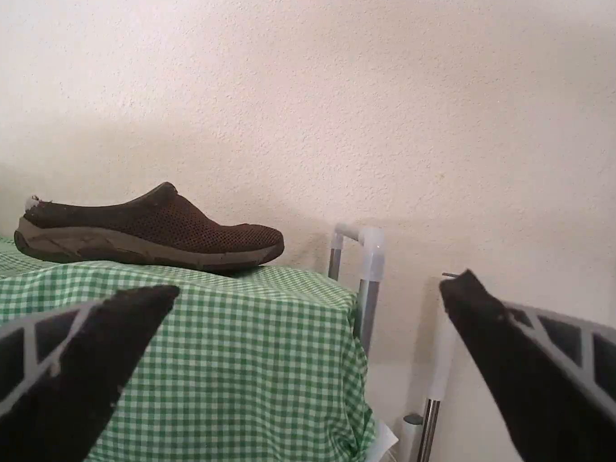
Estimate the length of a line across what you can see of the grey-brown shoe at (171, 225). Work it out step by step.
Real span ≈ 24.9 cm
Edges: (22, 216), (279, 232)
Span in the image = sqrt((279 - 22)^2 + (232 - 216)^2) = 257 px
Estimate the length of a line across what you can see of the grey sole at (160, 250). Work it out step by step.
Real span ≈ 23.2 cm
Edges: (15, 237), (267, 261)
Span in the image = sqrt((267 - 15)^2 + (261 - 237)^2) = 253 px
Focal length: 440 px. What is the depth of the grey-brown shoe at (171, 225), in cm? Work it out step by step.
Depth = focal length * real span / span in the image = 440 * 24.9 / 257 = 42.6 cm
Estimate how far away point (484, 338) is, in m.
0.094
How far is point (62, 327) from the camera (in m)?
0.082
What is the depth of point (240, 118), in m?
0.611
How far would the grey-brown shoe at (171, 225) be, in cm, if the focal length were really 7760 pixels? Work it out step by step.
Depth = focal length * real span / span in the image = 7760 * 24.9 / 257 = 751.8 cm
